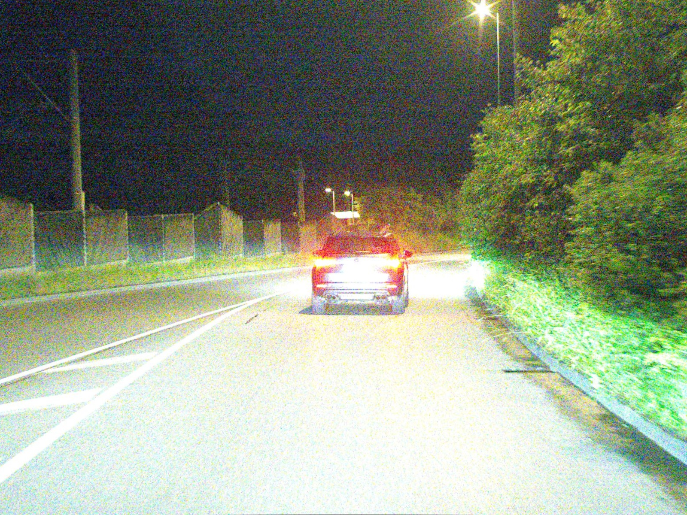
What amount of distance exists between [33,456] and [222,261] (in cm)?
4273

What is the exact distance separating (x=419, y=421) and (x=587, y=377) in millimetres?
3102

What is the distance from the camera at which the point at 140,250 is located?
44152mm

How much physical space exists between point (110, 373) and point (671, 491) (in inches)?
351

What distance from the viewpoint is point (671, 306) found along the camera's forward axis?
1144cm

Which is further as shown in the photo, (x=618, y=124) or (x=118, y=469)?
(x=618, y=124)

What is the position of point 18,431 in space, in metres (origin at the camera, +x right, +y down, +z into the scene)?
(-2.58, 1.37, 11.66)

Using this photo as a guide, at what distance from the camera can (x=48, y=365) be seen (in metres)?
17.7

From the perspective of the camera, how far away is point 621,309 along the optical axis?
1162cm

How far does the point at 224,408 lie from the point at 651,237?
4113 mm

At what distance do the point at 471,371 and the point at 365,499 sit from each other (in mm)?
8416

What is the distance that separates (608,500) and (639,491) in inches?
16.5

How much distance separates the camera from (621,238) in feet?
43.4

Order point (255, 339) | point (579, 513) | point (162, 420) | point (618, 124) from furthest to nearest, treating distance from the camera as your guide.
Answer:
point (255, 339) → point (618, 124) → point (162, 420) → point (579, 513)

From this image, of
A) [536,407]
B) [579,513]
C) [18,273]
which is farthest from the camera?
[18,273]

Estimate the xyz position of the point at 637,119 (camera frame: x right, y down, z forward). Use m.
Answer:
(3.83, -1.79, 19.17)

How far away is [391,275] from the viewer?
27109 millimetres

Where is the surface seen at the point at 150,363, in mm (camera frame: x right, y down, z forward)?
(-2355, 1291, 17977)

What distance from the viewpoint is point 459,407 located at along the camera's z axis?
44.0 ft

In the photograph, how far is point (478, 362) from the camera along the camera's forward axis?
728 inches

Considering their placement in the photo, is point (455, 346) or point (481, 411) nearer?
point (481, 411)

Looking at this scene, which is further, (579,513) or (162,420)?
(162,420)

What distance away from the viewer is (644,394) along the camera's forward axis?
1140 cm
